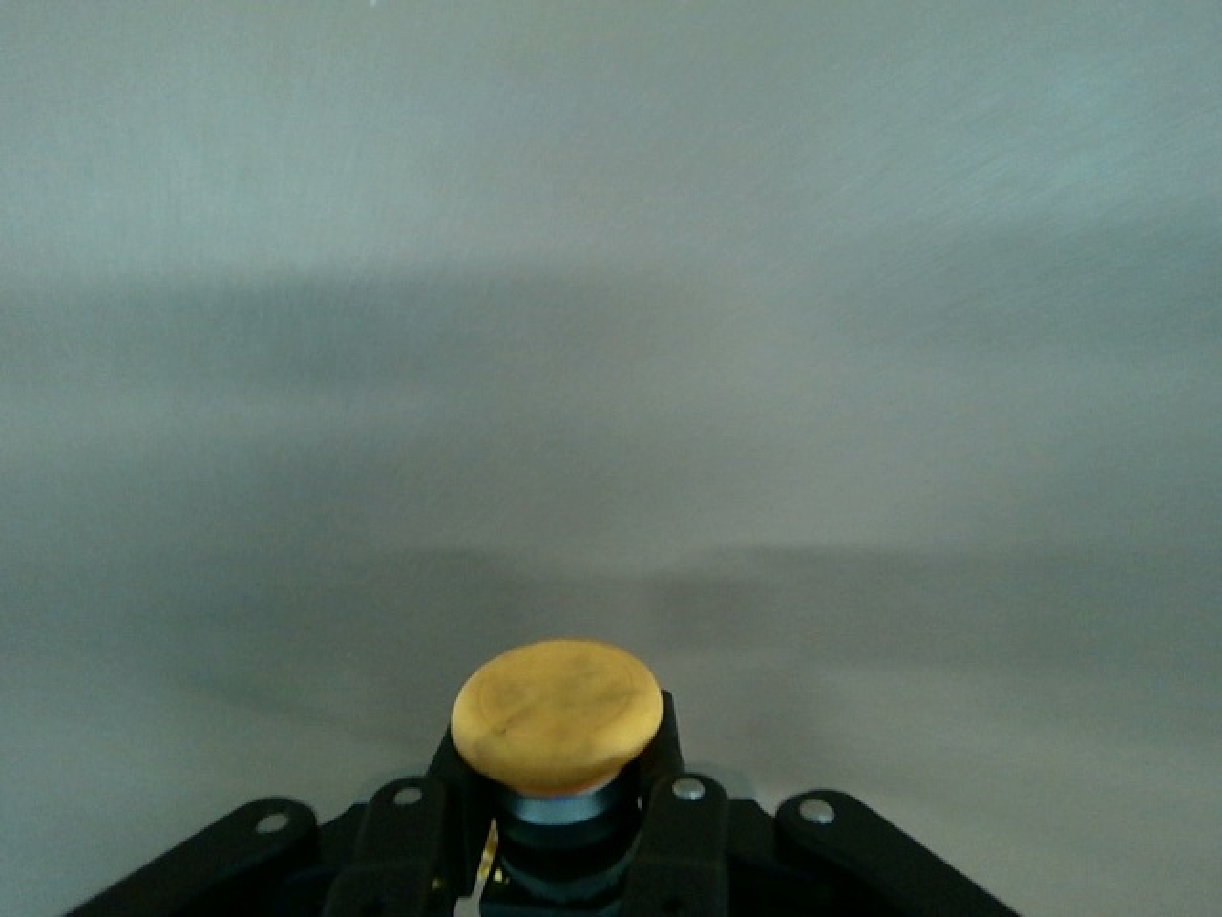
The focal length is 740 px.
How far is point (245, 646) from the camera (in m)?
0.238
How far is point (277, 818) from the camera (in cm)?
10.8
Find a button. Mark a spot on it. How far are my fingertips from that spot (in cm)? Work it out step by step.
Where the fingertips would meet: pixel (567, 730), depth: about 16.4 cm
Button: pixel (548, 721), depth: about 13.0 cm
Forward = object depth - fingertip depth = 13.0 - 16.4 = -3.4 cm
Right of the fingertips: about -0.1 cm
Down from the fingertips: about -1.4 cm
Distance = sqrt(forward^2 + right^2 + down^2) = sqrt((-3.4)^2 + (-0.1)^2 + (-1.4)^2) = 3.7 cm
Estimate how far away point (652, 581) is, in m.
0.215
